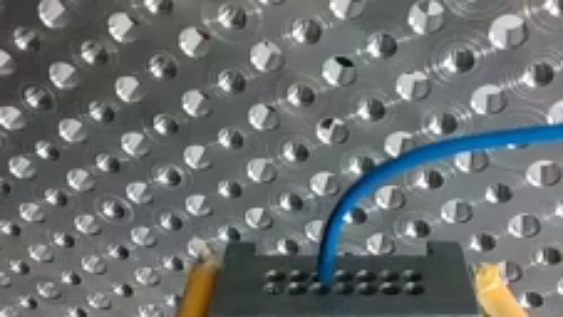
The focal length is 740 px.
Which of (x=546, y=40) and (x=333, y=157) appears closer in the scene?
(x=546, y=40)

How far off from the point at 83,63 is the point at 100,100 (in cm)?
1.3

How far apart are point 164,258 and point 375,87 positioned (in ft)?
0.349

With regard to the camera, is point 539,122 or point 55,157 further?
point 55,157

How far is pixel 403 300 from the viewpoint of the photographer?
4.36 inches

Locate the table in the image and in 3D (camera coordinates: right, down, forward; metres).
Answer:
[50,53], at (-0.066, -0.030, 0.221)

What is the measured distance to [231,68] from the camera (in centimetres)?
20.8

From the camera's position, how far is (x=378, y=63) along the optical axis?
19.5 cm

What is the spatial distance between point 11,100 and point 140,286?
0.269 feet

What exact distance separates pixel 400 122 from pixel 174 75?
0.065 metres

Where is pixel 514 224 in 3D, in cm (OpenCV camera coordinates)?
(6.9, 2.0, 21.8)

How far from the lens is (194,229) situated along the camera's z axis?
0.822 feet

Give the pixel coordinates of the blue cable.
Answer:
(546, 134)

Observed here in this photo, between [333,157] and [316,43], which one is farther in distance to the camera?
[333,157]

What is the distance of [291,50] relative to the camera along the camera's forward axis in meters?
0.200

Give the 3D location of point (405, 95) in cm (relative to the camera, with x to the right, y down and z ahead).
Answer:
(3.3, -1.7, 20.0)

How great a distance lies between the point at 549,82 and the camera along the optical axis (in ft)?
0.612

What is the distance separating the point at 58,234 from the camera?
27.0cm

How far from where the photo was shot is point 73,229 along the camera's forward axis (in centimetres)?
26.5
